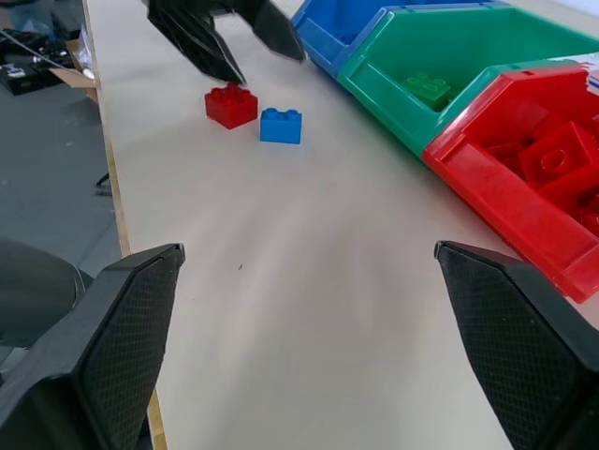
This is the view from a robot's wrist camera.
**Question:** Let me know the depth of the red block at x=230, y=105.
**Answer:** ~29.3 centimetres

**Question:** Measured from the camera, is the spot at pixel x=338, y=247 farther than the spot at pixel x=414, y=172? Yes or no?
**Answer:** no

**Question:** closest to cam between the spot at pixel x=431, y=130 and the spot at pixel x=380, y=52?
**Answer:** the spot at pixel x=431, y=130

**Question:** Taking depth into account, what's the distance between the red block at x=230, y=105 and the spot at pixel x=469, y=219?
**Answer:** ~19.5 centimetres

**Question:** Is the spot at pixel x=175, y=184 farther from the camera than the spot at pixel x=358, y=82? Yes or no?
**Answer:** no

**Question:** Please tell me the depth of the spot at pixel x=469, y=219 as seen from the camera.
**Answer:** ~24.2 centimetres

